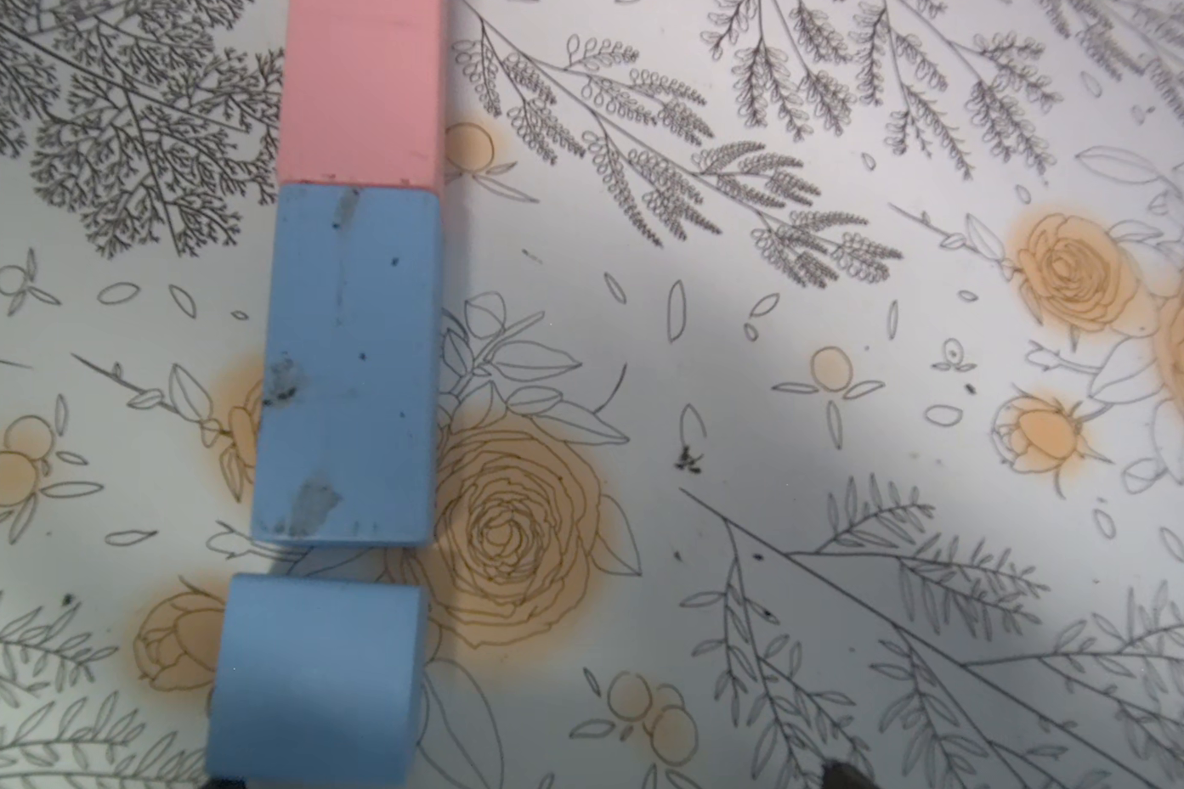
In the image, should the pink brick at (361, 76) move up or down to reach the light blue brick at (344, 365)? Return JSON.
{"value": "down"}
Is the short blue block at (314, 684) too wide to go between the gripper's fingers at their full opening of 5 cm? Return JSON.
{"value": false}
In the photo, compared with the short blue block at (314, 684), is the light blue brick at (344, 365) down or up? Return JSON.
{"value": "up"}
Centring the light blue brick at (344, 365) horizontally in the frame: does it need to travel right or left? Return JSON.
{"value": "right"}
